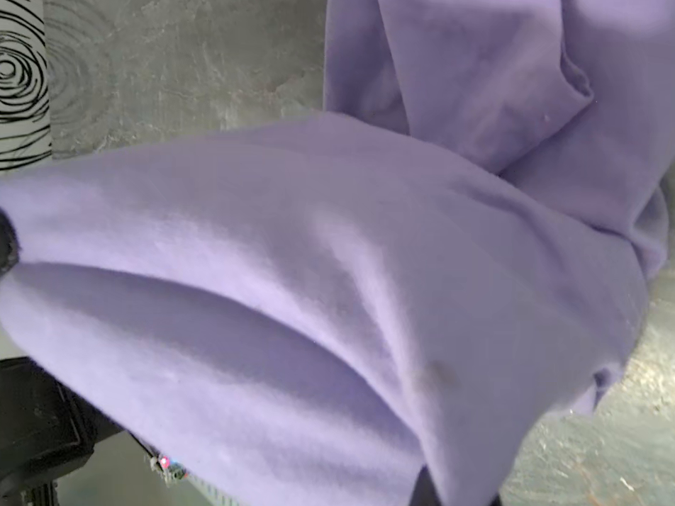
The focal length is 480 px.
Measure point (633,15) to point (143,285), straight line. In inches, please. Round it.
Approx. 7 in.
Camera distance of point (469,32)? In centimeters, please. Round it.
Approx. 19 cm.
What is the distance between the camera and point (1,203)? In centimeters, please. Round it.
Approx. 17 cm.
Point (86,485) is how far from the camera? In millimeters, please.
Approx. 744 mm.
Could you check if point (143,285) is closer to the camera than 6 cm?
No.
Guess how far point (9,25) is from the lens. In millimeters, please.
Approx. 627 mm.
